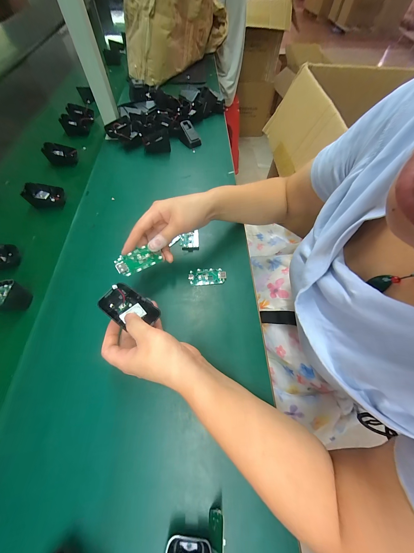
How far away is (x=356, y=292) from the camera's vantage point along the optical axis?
6.90 inches

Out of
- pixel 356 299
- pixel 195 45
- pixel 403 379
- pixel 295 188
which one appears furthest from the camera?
pixel 195 45

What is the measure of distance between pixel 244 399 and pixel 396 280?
0.17m

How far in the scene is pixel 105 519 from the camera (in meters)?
0.20

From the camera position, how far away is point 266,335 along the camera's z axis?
14.25 inches

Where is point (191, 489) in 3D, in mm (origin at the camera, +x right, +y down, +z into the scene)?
(-17, 234, 219)

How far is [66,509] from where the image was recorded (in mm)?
209

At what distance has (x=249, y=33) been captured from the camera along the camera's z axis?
1241 millimetres

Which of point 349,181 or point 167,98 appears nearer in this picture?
point 349,181

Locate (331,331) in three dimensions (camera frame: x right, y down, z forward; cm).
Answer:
(12.9, 5.7, 20.6)

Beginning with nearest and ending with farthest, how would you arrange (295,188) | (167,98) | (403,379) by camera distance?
(403,379), (295,188), (167,98)

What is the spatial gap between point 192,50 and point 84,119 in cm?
59.4

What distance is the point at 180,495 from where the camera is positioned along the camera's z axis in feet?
0.71

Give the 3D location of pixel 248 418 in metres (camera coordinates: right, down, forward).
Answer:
(0.039, 0.134, 0.188)

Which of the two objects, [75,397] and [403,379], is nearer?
[403,379]

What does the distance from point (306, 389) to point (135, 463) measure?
0.28 m

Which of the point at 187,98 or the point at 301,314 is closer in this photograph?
the point at 301,314

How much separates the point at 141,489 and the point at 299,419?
24.1cm

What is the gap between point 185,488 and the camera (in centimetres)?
21.9

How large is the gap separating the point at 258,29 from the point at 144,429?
215.9 cm

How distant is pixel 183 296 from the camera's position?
1.090 feet

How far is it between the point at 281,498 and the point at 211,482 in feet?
0.29

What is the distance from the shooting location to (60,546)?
19.4cm
